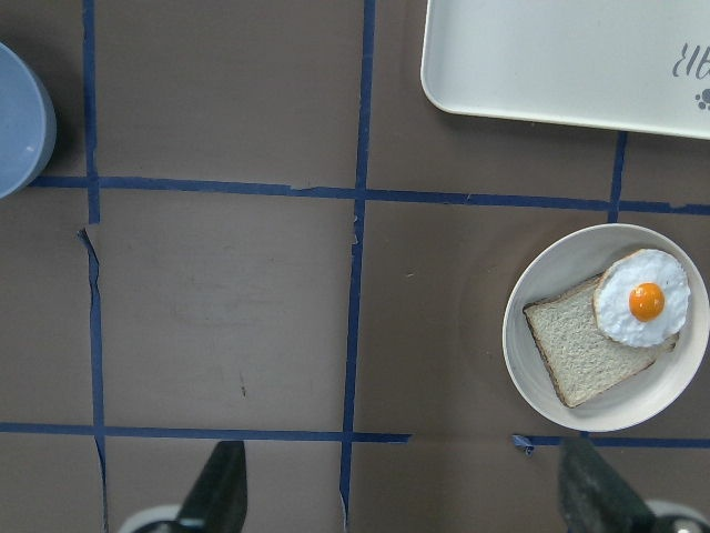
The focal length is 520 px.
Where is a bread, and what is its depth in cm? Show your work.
Location: (585, 363)
Edge pixels: (575, 287), (624, 379)
Size in pixels = sqrt((624 - 575)**2 + (379 - 287)**2) = 104 px
True size ~ 10.2 cm
Distance from the camera = focal length * true size / size in pixels = 520 * 10.2 / 104 = 51.0 cm
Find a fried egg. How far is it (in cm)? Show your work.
Location: (641, 293)
Edge pixels: (641, 250), (641, 347)
Size in pixels = 347 - 250 = 97 px
True size ~ 8.9 cm
Distance from the camera = focal length * true size / size in pixels = 520 * 8.9 / 97 = 47.7 cm
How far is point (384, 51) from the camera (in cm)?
44.2
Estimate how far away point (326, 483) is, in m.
0.529
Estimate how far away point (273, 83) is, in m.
0.444
